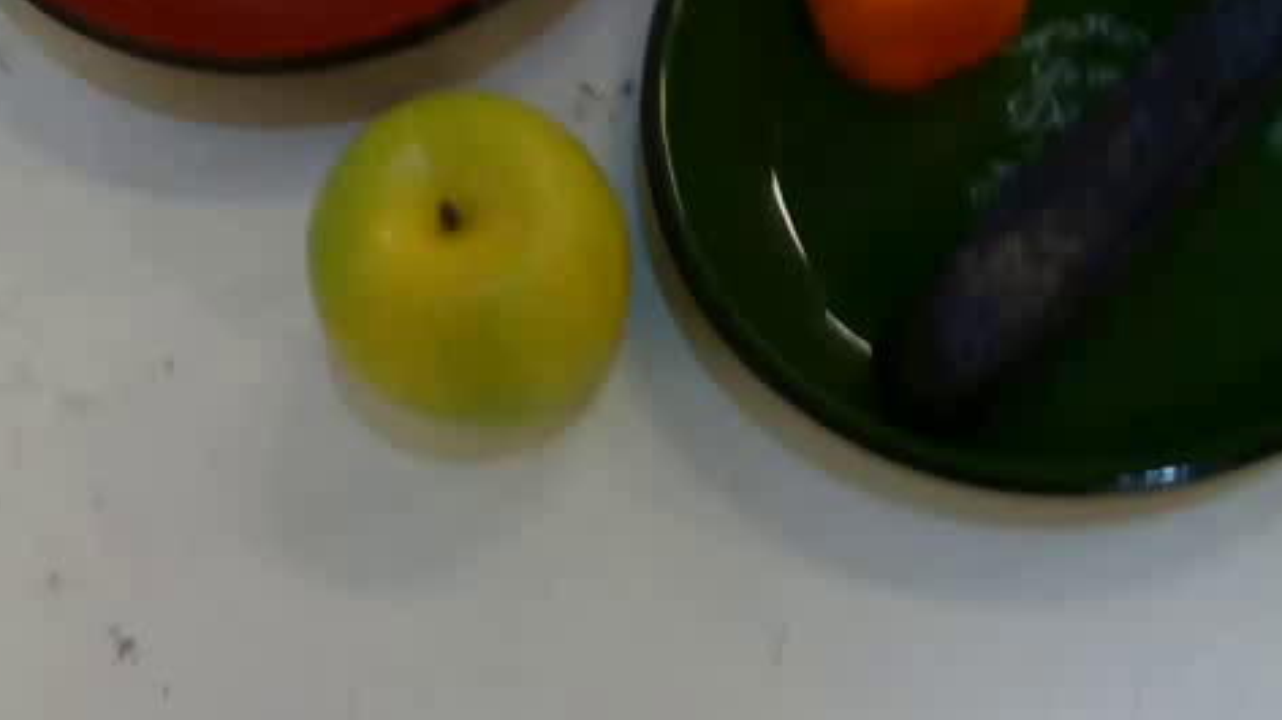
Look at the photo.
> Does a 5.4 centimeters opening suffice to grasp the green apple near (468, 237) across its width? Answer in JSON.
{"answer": false}
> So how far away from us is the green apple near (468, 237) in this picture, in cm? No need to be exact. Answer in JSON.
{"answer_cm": 40}
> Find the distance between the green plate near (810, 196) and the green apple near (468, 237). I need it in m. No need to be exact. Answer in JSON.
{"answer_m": 0.10}
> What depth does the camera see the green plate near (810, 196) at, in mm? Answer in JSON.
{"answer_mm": 455}
